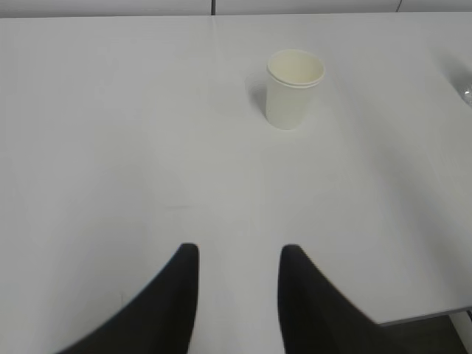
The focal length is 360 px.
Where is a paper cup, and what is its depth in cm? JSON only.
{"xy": [296, 70], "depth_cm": 48.6}
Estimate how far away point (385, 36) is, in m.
0.677
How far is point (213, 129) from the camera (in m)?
0.485
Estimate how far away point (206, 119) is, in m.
0.498
